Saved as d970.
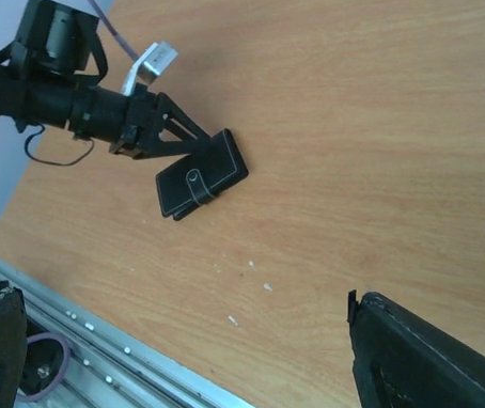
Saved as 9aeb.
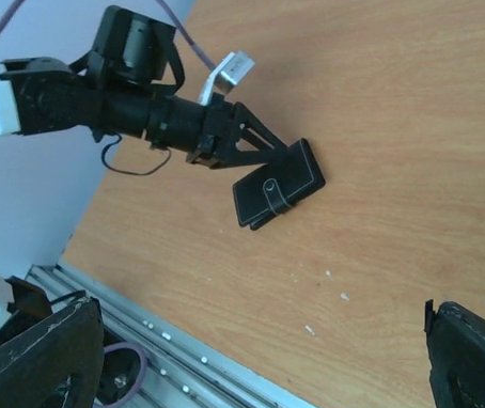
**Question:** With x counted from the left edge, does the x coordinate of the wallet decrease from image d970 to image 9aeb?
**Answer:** no

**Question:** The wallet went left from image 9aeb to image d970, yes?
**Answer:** yes

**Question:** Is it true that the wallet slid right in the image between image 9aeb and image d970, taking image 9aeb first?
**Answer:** no

